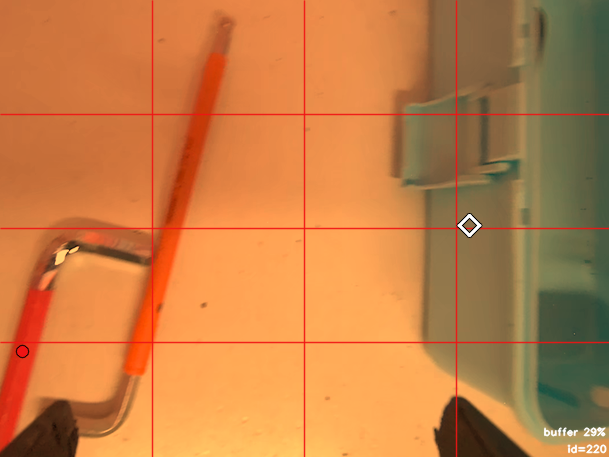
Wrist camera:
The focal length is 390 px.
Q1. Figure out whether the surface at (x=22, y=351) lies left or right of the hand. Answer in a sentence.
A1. To bring the tool in line with the surface at (x=22, y=351), nudge it left.

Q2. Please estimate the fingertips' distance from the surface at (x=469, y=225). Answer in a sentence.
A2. The surface at (x=469, y=225) lies roughly 163 mm from the fingertips.

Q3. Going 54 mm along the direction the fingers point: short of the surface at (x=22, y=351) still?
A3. Yes.

